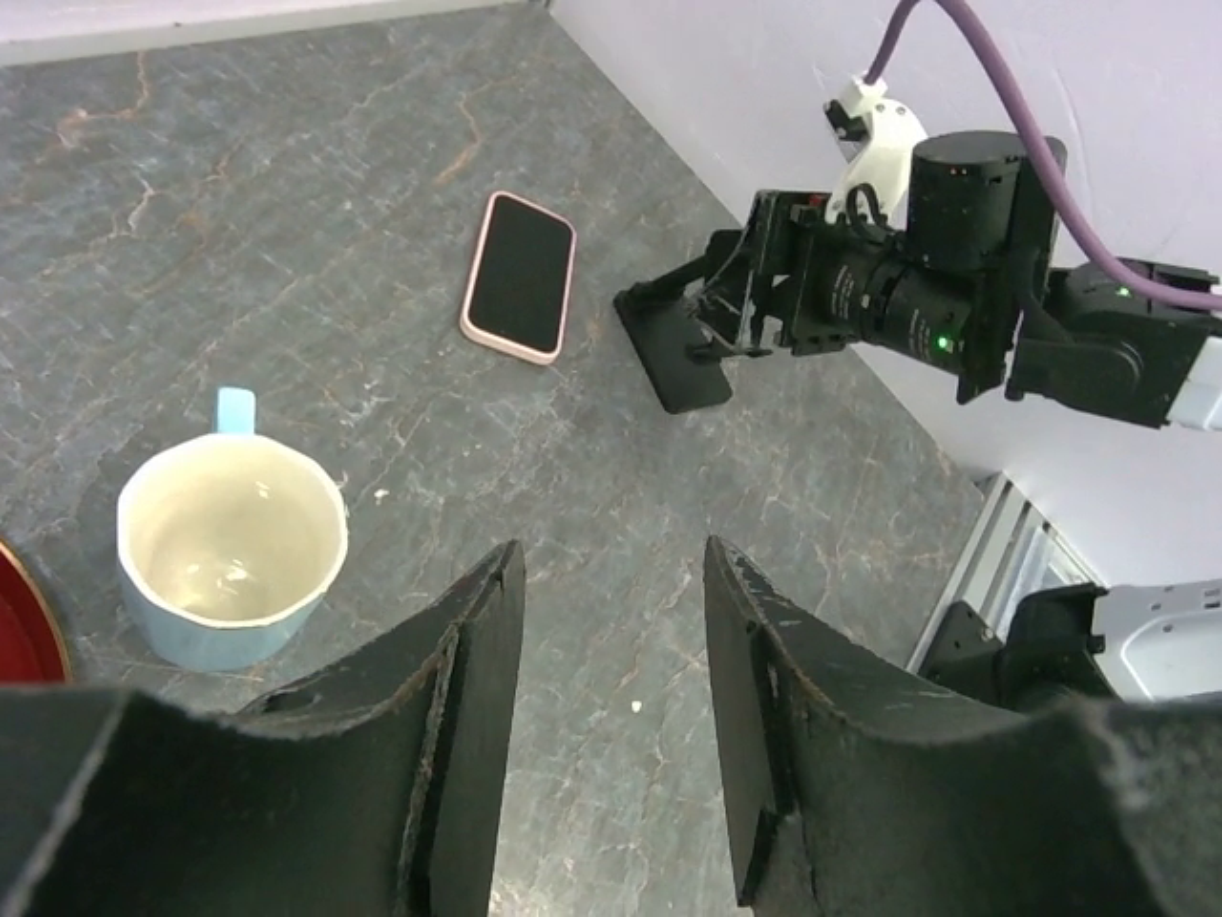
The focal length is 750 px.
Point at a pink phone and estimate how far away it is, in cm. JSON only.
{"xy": [516, 306], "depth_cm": 55.2}
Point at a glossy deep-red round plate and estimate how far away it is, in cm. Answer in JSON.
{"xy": [31, 644], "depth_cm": 32.5}
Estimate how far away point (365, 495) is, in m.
0.442
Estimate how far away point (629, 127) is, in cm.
75.8
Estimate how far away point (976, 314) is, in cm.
37.8
